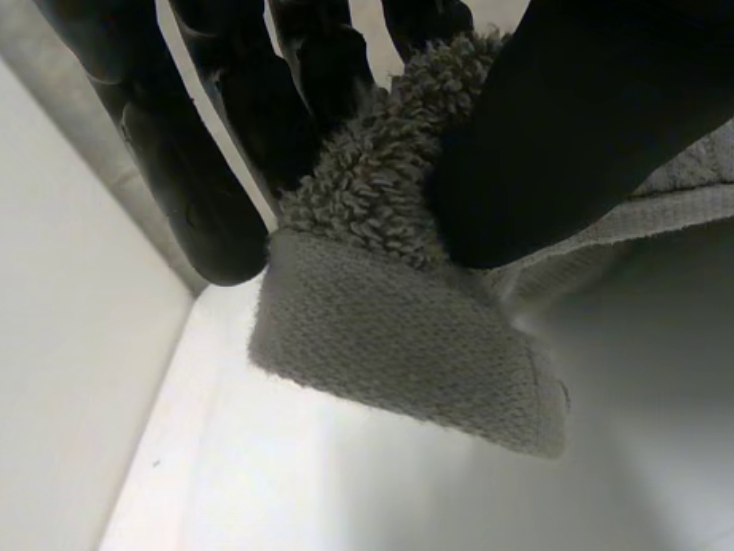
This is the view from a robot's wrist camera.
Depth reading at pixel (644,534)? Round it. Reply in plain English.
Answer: Depth: 0.17 m.
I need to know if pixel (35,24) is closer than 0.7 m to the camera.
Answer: yes
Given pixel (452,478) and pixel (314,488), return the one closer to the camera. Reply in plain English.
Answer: Pixel (452,478) is in front.
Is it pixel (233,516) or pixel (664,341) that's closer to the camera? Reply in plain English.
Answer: It looks like pixel (664,341) is nearer.
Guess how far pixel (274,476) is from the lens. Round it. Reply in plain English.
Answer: The camera is 0.30 m from pixel (274,476).
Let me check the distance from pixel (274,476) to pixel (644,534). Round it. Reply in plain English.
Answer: Somewhere around 0.18 m.
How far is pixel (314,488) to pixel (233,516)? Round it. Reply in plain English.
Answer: Looks like 0.05 m.
